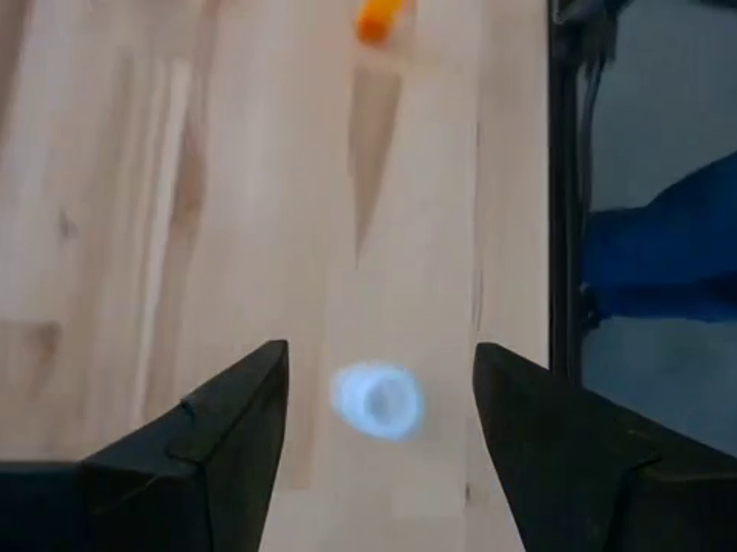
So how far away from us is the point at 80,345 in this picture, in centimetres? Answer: 25.3 centimetres
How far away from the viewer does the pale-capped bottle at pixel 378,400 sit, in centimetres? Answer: 28.4 centimetres
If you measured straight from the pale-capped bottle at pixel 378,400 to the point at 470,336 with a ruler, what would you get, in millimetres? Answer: 72 millimetres
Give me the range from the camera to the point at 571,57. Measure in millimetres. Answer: 343 millimetres
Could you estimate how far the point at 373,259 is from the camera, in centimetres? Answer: 30.1 centimetres
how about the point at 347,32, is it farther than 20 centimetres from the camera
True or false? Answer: true
